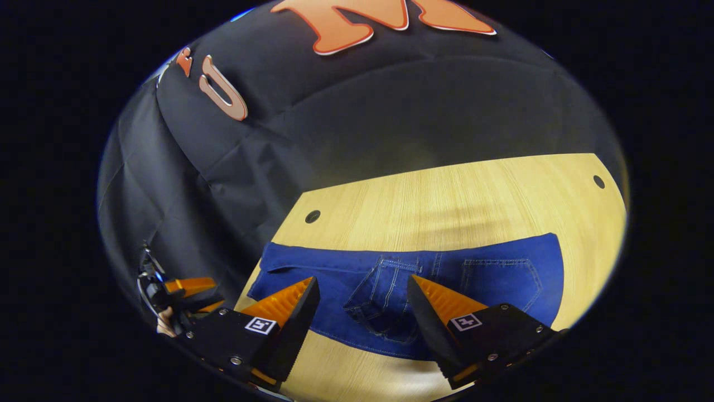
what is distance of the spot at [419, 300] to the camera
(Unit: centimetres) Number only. 11
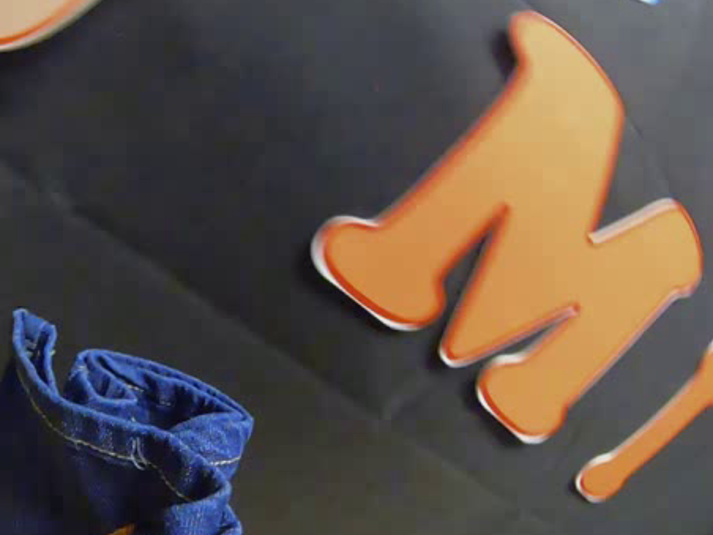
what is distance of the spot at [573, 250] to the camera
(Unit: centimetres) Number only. 43
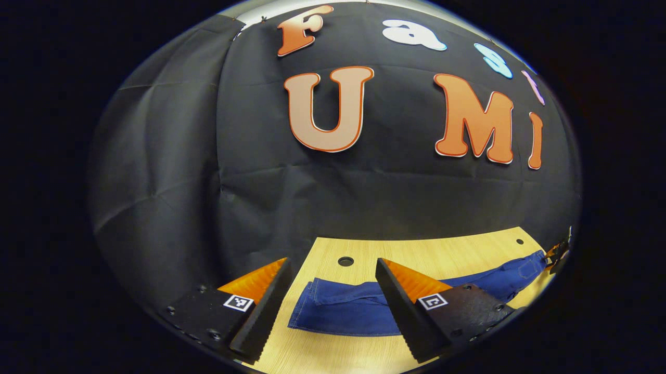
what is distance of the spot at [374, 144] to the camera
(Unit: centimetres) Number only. 39
